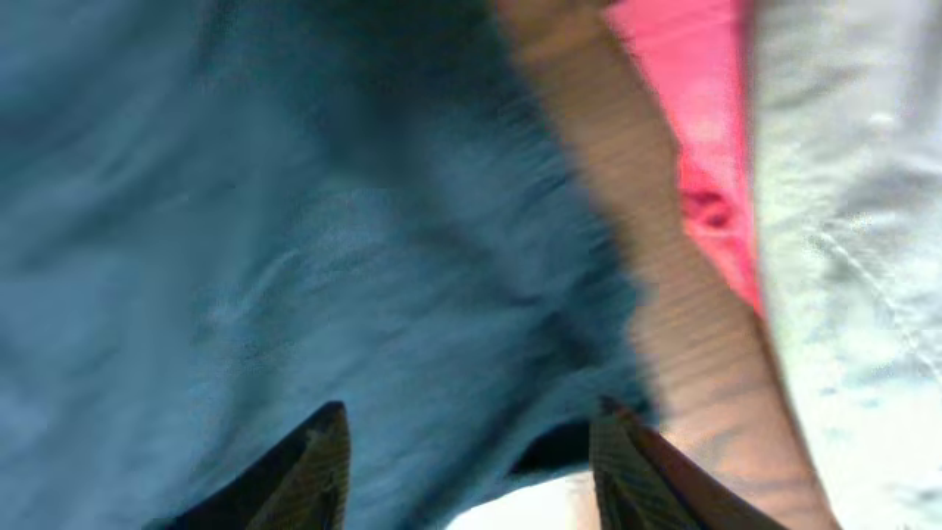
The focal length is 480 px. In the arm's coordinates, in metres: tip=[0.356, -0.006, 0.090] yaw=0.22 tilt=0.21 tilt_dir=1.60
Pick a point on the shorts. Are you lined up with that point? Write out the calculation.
Shorts: pixel (295, 221)
Spot straight below the gripper: (457, 293)
Offset right in the picture ≈ -0.063 m
Offset up in the picture ≈ 0.030 m
Picture right, in the arm's axes = (cos(yaw), sin(yaw)) = (cos(0.22), sin(0.22)) = (0.976, 0.218)
Picture up, in the arm's axes = (-sin(yaw), cos(yaw)) = (-0.218, 0.976)
Move = offset right × picture right + offset up × picture up = -0.063 × (0.976, 0.218) + 0.030 × (-0.218, 0.976) = (-0.068, 0.016) m
Target = tip + move = (0.356, -0.006) + (-0.068, 0.016) = (0.288, 0.010) m
Length of the move = √((-0.068)² + 0.016²) = 0.070 m
Lined up (within 0.02 m)? 0.070 ≥ 0.02, so no
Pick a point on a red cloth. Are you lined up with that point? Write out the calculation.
Red cloth: pixel (685, 133)
Spot straight below the gripper: (457, 293)
Offset right in the picture ≈ 0.080 m
Offset up in the picture ≈ 0.063 m
Picture right, in the arm's axes = (cos(yaw), sin(yaw)) = (cos(0.22), sin(0.22)) = (0.976, 0.218)
Picture up, in the arm's axes = (-sin(yaw), cos(yaw)) = (-0.218, 0.976)
Move = offset right × picture right + offset up × picture up = 0.080 × (0.976, 0.218) + 0.063 × (-0.218, 0.976) = (0.064, 0.079) m
Target = tip + move = (0.356, -0.006) + (0.064, 0.079) = (0.420, 0.073) m
Length of the move = √(0.064² + 0.079²) = 0.102 m
Lined up (within 0.02 m)? 0.102 ≥ 0.02, so no
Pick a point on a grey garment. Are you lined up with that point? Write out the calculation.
Grey garment: pixel (852, 221)
Spot straight below the gripper: (457, 293)
Offset right in the picture ≈ 0.141 m
Offset up in the picture ≈ 0.033 m
Picture right, in the arm's axes = (cos(yaw), sin(yaw)) = (cos(0.22), sin(0.22)) = (0.976, 0.218)
Picture up, in the arm's axes = (-sin(yaw), cos(yaw)) = (-0.218, 0.976)
Move = offset right × picture right + offset up × picture up = 0.141 × (0.976, 0.218) + 0.033 × (-0.218, 0.976) = (0.130, 0.063) m
Target = tip + move = (0.356, -0.006) + (0.130, 0.063) = (0.486, 0.057) m
Length of the move = √(0.130² + 0.063²) = 0.144 m
Lined up (within 0.02 m)? 0.144 ≥ 0.02, so no
